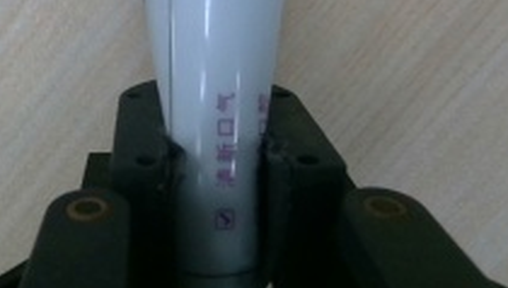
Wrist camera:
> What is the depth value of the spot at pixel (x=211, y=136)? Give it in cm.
It's 8.4 cm away.
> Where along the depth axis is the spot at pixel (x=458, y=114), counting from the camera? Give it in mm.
I'd estimate 120 mm.
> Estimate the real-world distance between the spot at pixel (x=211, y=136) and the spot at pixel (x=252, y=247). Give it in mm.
Best guess: 19 mm.
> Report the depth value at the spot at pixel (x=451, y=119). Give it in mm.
Looks like 120 mm.
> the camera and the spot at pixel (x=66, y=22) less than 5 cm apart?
no
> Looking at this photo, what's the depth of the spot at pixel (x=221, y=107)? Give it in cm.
It's 8.5 cm away.
